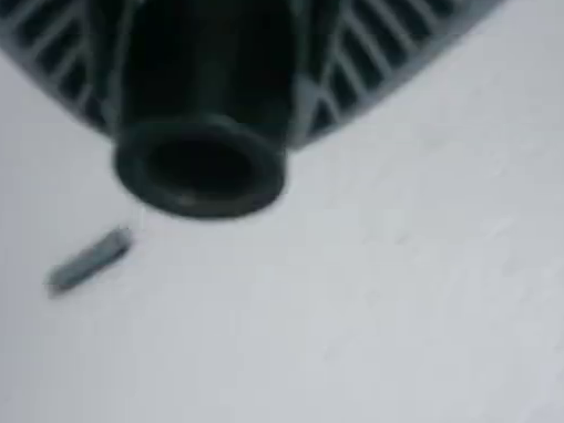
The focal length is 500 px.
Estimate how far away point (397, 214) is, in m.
0.286
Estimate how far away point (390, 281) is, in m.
0.290
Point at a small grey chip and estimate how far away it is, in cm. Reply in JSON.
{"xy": [105, 251], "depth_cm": 25.5}
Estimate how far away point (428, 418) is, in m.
0.305
